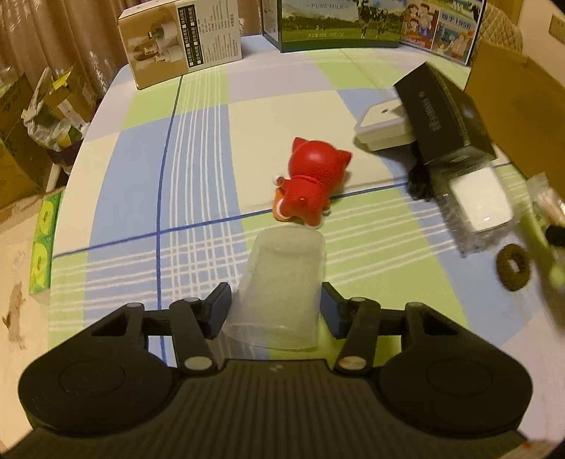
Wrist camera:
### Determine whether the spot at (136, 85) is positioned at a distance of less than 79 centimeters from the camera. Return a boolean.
True

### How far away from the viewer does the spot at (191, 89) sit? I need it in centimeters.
32.7 centimeters

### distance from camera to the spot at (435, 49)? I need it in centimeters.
42.8 centimeters

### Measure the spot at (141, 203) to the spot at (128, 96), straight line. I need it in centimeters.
24.0 centimeters

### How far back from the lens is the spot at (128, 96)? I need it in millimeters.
335 millimeters

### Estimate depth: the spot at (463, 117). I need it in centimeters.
15.5 centimeters

